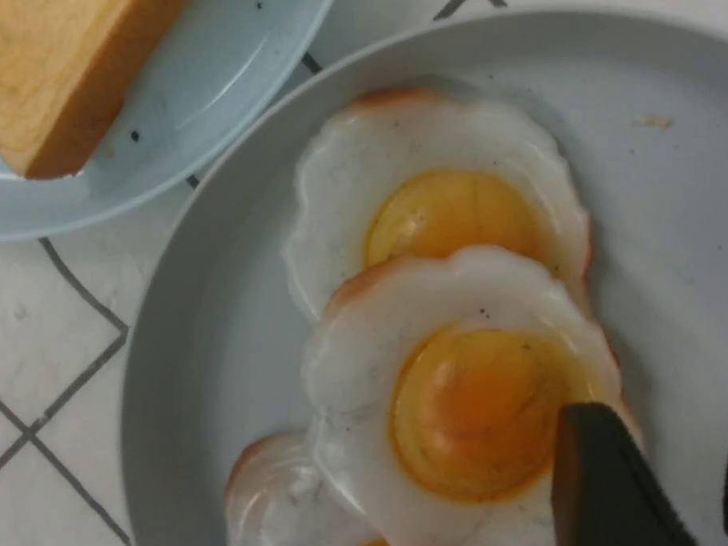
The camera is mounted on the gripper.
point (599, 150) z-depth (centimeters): 16.1
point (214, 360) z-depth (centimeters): 17.9
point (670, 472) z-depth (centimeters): 16.4
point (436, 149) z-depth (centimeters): 15.9
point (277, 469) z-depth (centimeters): 17.5
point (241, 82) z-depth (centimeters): 17.4
